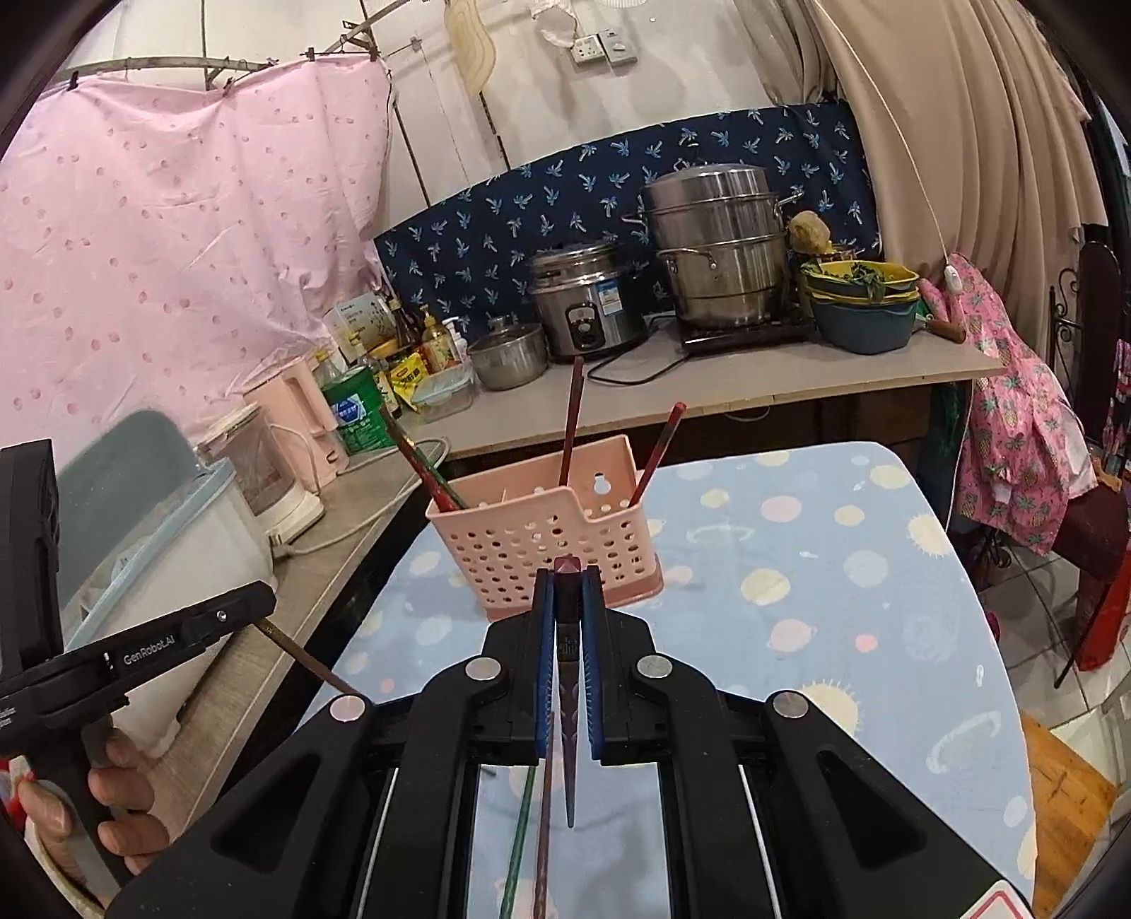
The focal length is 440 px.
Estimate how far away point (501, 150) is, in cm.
102.5
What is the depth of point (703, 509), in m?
0.494
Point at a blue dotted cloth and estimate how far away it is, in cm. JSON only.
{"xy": [814, 572], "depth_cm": 35.7}
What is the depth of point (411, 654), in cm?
43.1
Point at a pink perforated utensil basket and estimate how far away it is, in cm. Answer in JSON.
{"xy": [520, 522], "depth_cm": 36.3}
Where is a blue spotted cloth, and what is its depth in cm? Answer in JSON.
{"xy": [457, 256], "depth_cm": 115.0}
